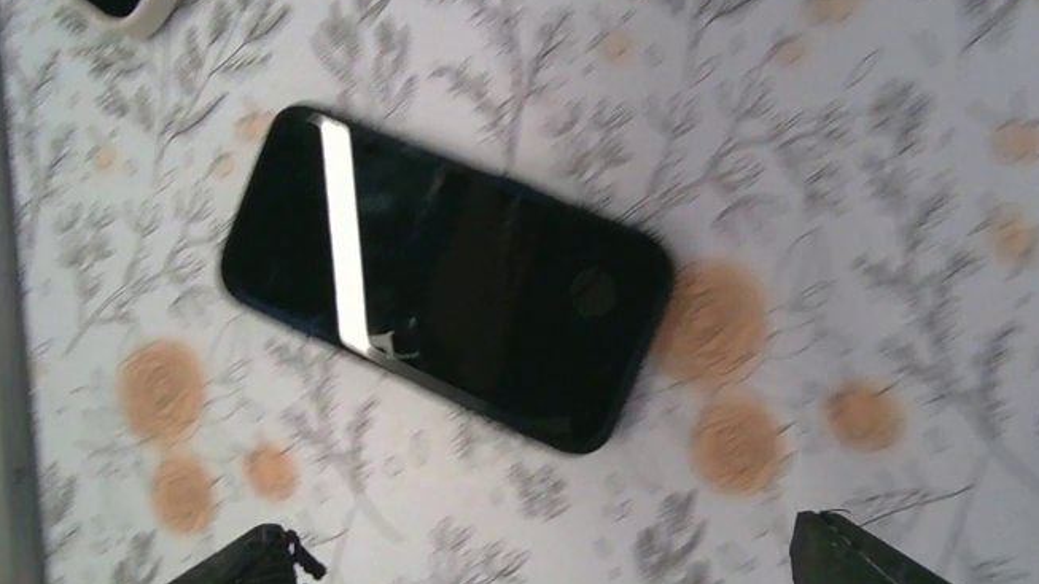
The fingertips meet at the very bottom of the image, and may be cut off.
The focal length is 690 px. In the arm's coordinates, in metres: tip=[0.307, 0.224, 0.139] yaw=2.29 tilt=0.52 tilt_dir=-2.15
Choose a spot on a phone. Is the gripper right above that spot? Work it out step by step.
Phone: pixel (471, 282)
Spot straight below the gripper: (617, 442)
Offset right in the image ≈ -0.046 m
Offset up in the image ≈ 0.052 m
Image right, in the arm's axes = (cos(yaw), sin(yaw)) = (cos(2.29), sin(2.29)) = (-0.659, 0.752)
Image up, in the arm's axes = (-sin(yaw), cos(yaw)) = (-0.752, -0.659)
Move = offset right × image right + offset up × image up = -0.046 × (-0.659, 0.752) + 0.052 × (-0.752, -0.659) = (-0.009, -0.069) m
Target = tip + move = (0.307, 0.224) + (-0.009, -0.069) = (0.298, 0.155) m
Length of the move = √((-0.009)² + (-0.069)²) = 0.070 m
Lined up (within 0.02 m)? 0.070 ≥ 0.02, so no
